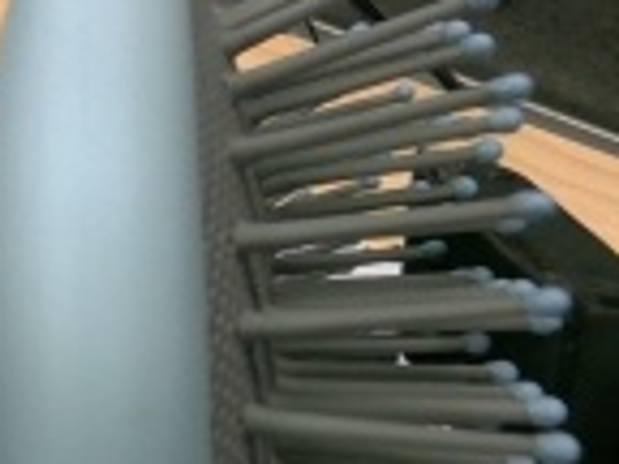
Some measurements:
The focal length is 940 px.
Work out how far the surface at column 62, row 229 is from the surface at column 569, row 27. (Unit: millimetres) Roughly 1386 mm in a straight line.
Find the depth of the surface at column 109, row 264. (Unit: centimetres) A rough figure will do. 6 cm.
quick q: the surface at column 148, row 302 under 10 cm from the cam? yep
